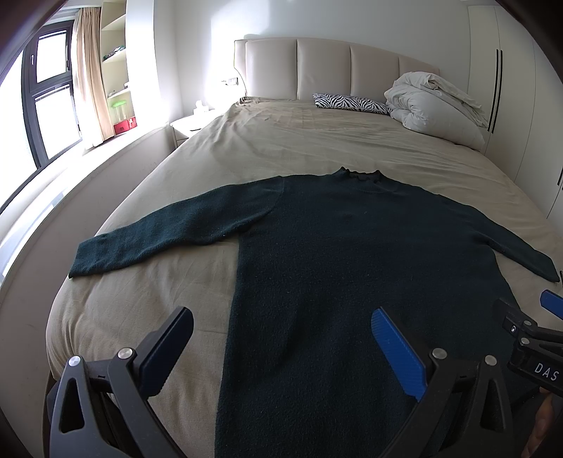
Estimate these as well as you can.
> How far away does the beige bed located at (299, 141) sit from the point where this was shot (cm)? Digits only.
59.5
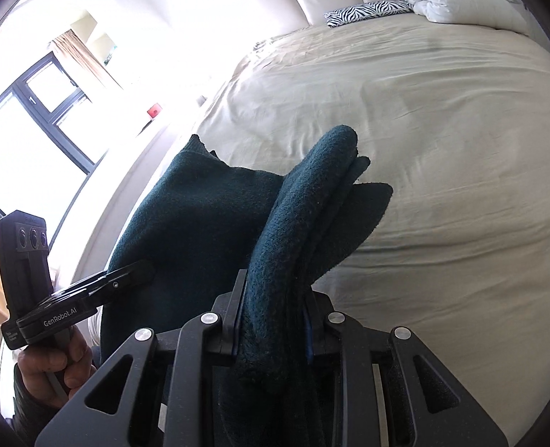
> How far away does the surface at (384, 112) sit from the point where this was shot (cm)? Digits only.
29.9
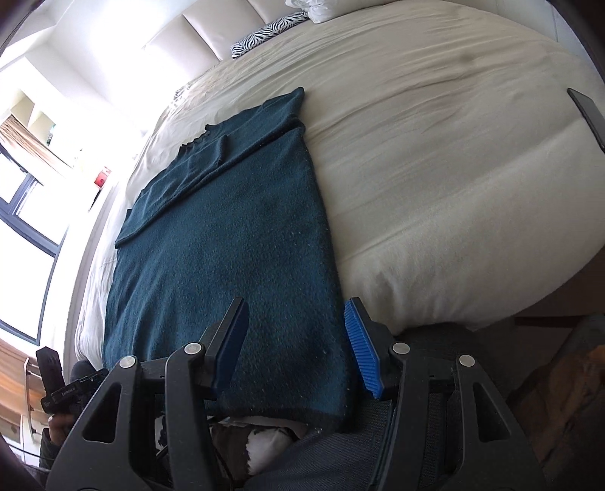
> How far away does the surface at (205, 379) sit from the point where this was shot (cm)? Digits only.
6.2
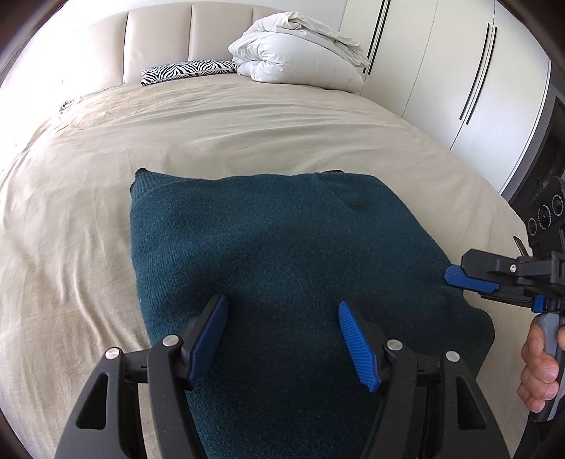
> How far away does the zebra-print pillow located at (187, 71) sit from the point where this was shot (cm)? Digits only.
78.5
